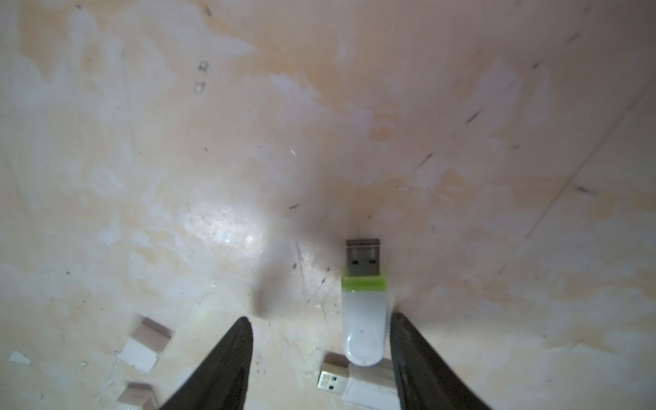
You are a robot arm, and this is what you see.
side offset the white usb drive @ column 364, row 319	1.7 centimetres to the right
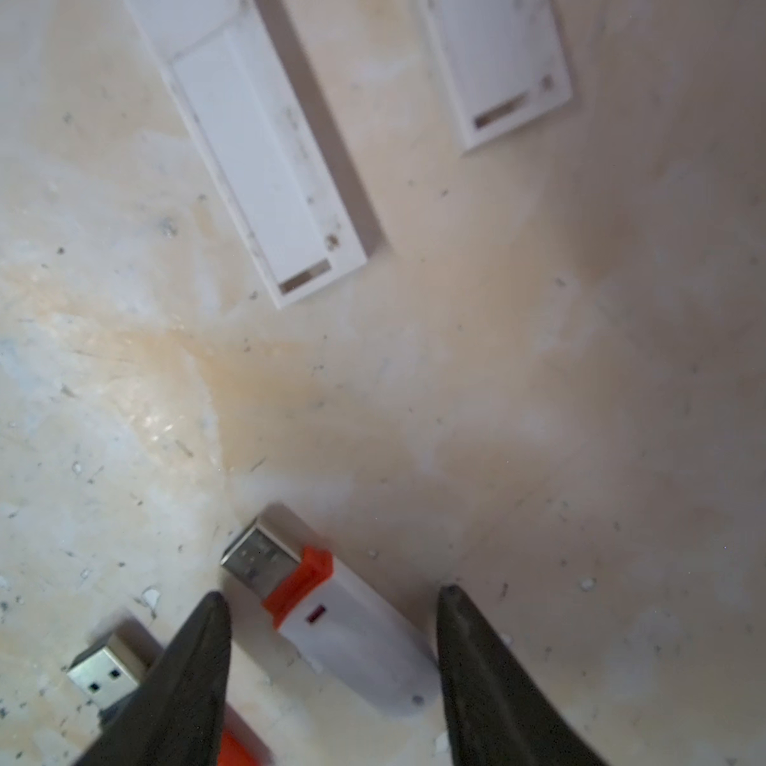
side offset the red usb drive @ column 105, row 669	5.1 centimetres to the left
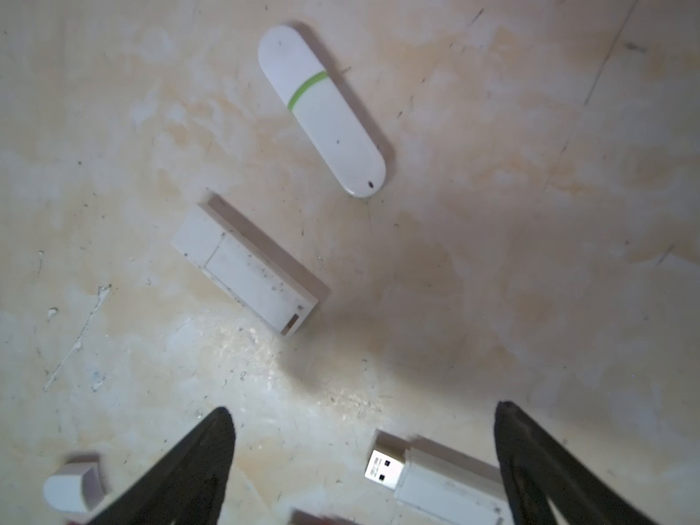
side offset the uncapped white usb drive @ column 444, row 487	3.0 centimetres to the right
